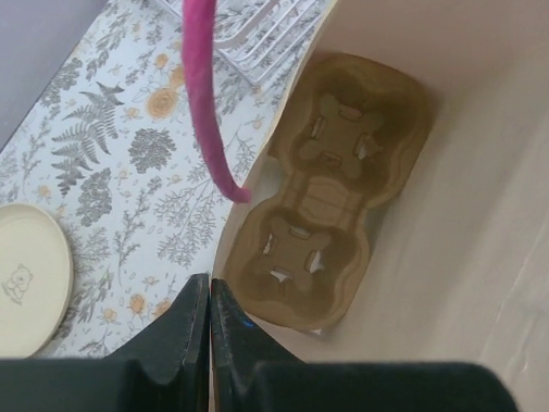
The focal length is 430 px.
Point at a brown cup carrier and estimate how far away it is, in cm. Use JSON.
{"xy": [353, 127], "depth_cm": 31.5}
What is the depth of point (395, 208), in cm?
33.5
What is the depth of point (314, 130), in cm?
31.3
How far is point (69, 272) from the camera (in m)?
0.486
